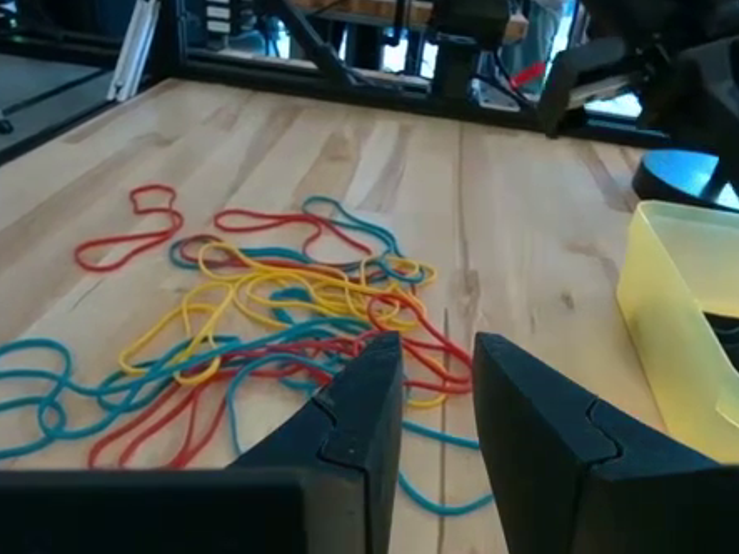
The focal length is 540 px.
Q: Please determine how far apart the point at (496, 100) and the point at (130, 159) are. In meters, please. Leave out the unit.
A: 0.442
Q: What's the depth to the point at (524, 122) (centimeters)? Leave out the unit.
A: 66.7
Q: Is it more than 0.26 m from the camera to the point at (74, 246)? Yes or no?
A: yes
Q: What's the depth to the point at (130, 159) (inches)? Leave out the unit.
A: 19.0
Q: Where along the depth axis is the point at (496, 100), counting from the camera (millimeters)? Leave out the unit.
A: 689
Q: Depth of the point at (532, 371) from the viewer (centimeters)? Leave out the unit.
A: 8.6
